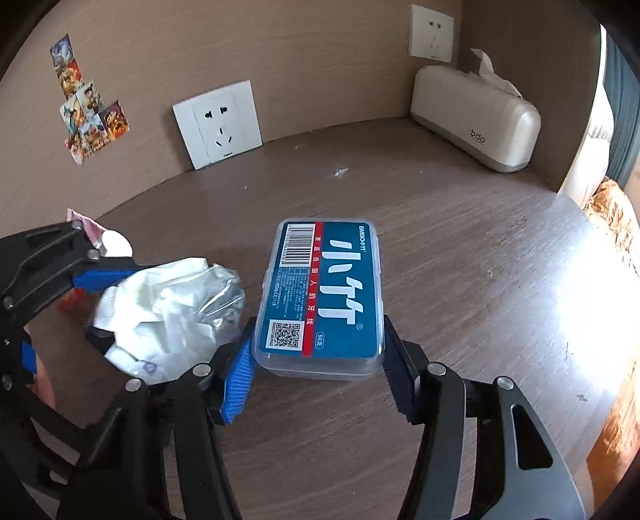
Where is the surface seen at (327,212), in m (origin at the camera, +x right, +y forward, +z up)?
(0.006, 0.182, 0.038)

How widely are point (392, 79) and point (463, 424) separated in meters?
0.359

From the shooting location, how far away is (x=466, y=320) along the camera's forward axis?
12.4cm

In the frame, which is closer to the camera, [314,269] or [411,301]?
[314,269]

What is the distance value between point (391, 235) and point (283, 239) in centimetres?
8.0

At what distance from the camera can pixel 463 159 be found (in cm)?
23.2

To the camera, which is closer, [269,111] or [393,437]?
[393,437]

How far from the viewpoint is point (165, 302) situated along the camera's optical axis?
97 mm

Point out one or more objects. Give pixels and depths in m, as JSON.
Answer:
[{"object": "brown worktop", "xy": [459, 248], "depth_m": 0.156}, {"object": "tissue box", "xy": [475, 120], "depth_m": 0.200}, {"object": "socket", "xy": [217, 122], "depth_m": 0.213}]

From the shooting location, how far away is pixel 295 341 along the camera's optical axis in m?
0.093

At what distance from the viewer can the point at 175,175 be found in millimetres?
242

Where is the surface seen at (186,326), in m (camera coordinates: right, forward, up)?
(-0.061, 0.099, -0.029)

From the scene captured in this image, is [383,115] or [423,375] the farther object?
[383,115]

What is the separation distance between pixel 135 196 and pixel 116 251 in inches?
5.86

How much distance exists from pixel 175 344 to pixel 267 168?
0.189 meters

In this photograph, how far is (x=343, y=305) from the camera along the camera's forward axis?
10.2cm

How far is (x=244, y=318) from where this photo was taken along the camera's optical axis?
134mm

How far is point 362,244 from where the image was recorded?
120mm
